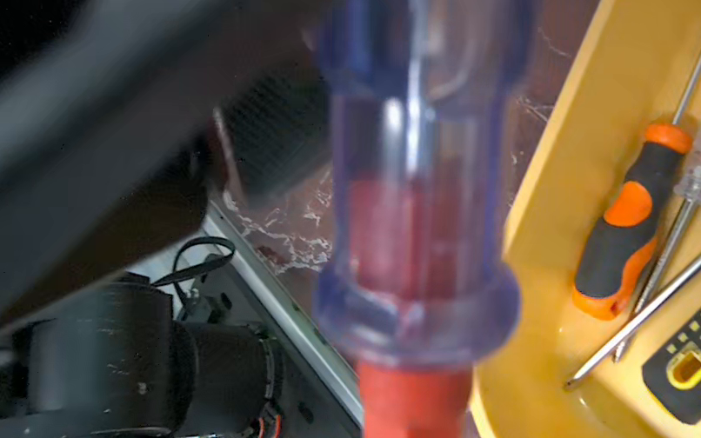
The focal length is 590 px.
- Camera distance of the surface at x=580, y=368 in cm? Just the number.
= 24
- How far is the surface at x=636, y=54 from where the picture was taken in cm? Just the number.
= 22
- Need to know if the surface at x=626, y=18 is further from the camera than the surface at x=570, y=334. (Y/N)
= N
- Looking at this photo, what's the depth of the surface at x=690, y=117 in cm? Just the number.
= 23
- How far does the camera sit from the surface at x=621, y=114 in cm? Just the number.
= 23
- Distance of the surface at x=664, y=155 from camera < 10 centimetres? (Y/N)
= N
